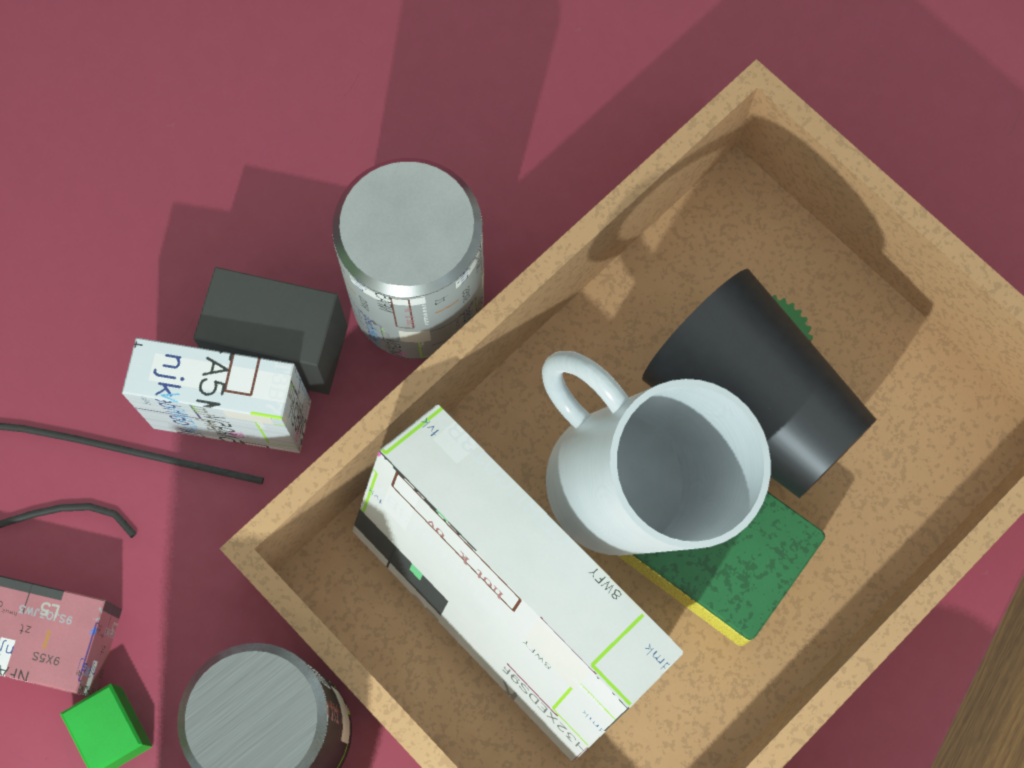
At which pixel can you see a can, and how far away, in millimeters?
(410, 254), 721 millimeters

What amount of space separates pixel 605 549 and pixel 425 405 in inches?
4.68

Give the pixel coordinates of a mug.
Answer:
[663, 463]

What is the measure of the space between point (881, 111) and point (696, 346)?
0.24 meters

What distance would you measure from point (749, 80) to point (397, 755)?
0.40 meters

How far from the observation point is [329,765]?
2.315 ft

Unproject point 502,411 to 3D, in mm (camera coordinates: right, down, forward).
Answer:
(-5, 15, 810)

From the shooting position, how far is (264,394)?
73.9cm

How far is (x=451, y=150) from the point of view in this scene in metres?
0.86

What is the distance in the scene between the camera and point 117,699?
0.74 meters

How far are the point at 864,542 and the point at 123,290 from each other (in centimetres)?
43.2

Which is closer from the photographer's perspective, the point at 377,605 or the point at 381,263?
the point at 381,263

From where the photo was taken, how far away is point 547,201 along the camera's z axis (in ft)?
2.78

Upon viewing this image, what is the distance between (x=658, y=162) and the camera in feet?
2.54

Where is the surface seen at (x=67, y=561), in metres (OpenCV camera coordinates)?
(-0.237, 0.095, 0.788)

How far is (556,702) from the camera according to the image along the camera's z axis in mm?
717

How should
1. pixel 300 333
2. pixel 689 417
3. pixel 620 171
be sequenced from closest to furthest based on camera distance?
1. pixel 689 417
2. pixel 300 333
3. pixel 620 171

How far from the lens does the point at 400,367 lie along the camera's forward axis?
820 millimetres

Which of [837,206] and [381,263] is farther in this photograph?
[837,206]
